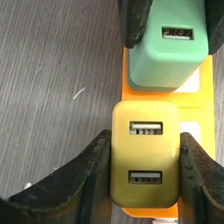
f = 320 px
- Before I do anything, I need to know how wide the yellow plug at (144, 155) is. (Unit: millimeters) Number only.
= 24
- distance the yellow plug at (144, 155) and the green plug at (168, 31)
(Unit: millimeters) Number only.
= 48
